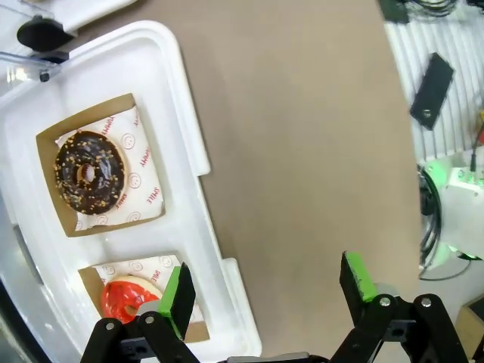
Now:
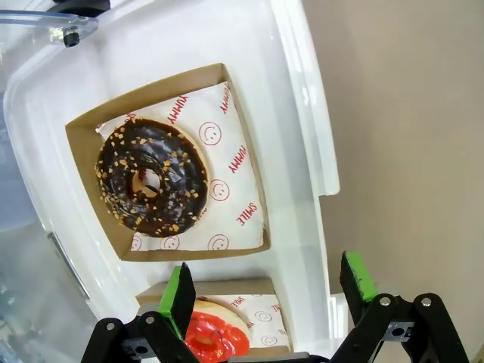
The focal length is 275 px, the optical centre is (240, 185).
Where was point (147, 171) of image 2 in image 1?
[88, 169]
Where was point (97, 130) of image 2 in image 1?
[56, 141]
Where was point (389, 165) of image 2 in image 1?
[251, 154]
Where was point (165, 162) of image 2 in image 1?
[97, 157]
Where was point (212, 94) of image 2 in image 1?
[129, 115]
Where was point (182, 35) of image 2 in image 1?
[112, 77]
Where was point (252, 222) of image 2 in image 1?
[157, 201]
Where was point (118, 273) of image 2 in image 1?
[66, 258]
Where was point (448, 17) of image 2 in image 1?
[292, 44]
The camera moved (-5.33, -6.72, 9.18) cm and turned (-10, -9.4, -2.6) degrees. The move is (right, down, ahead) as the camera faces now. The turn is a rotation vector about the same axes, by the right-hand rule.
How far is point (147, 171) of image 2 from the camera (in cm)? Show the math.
Same point in image 1: (88, 169)
Lens distortion: too large to triangulate
Estimated depth ≈ 20.2 cm
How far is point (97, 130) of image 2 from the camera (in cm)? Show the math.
Same point in image 1: (56, 141)
Lens distortion: too large to triangulate
Estimated depth ≈ 20.2 cm
